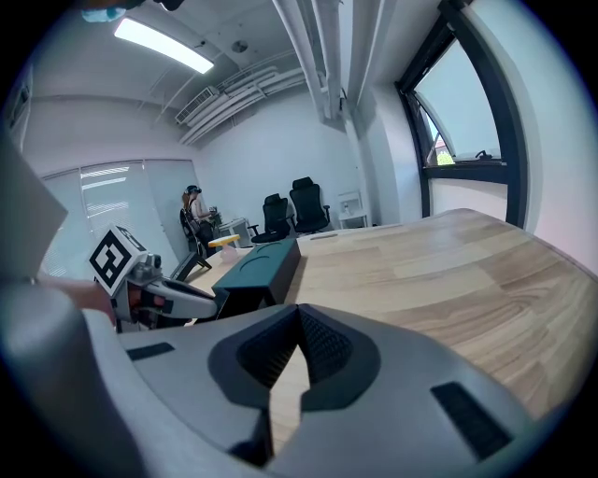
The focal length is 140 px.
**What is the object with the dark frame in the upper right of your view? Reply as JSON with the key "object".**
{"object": "window"}

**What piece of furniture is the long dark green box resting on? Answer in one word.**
Table

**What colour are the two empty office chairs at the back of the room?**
Black

**what depth is the box at (262, 265) at
(in m) Number only.**
0.32

**Is the camera more than 2 m away from the spot at (298, 221)? True or false?**
True

